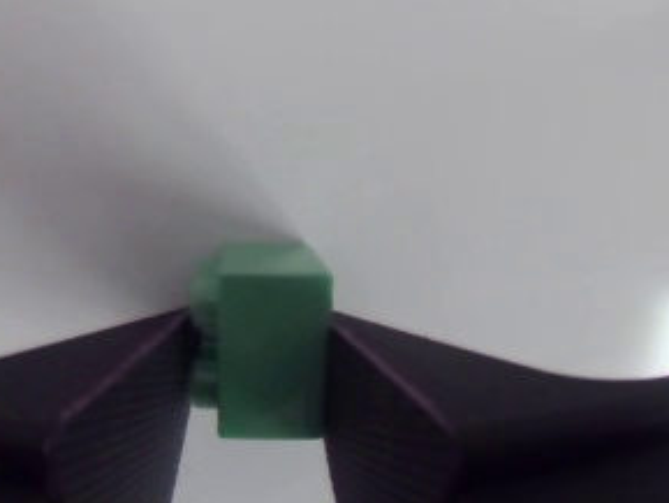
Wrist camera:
pixel column 371, row 212 depth (from camera) (cm) ... 12
estimated depth of the green brick located at column 265, row 334 (cm) ... 9
pixel column 292, row 124 camera distance (cm) ... 11
proximity winner pixel column 637, row 137 vs pixel column 160, row 330 ... pixel column 160, row 330
pixel column 605, row 156 vs pixel column 225, row 327 closest ... pixel column 225, row 327
